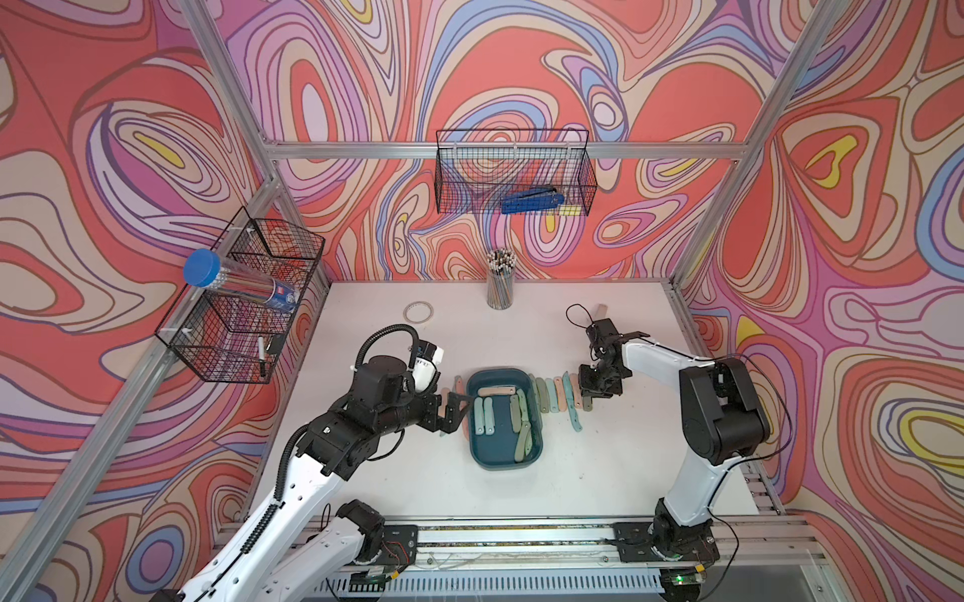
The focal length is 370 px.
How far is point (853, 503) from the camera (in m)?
0.673
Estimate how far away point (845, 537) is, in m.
0.691
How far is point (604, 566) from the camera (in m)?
0.730
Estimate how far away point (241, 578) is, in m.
0.395
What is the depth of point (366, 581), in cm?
71.5
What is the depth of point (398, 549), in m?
0.736
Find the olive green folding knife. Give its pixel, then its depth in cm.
(545, 396), 96.3 cm
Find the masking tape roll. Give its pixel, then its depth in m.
(418, 312), 1.151 m
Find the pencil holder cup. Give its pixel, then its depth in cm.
(500, 263), 101.8 cm
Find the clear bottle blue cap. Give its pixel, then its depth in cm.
(203, 268), 63.3 cm
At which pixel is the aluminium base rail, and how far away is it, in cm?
(375, 544), 66.7 cm
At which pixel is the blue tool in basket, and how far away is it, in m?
(551, 197), 0.877 m
